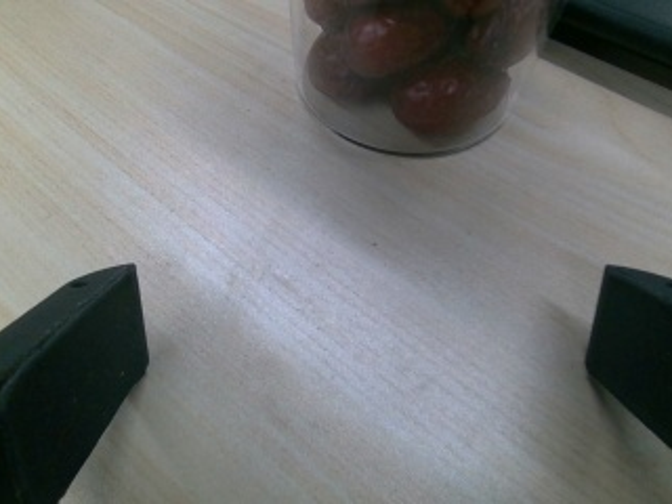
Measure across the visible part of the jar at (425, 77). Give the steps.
True size ≈ 5.6 cm
Endpoints: (299, 77), (523, 77)
Size in pixels = 523 - 299 = 224 px
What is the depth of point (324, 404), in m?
0.093
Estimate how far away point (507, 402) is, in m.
0.093
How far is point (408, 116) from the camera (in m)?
0.110
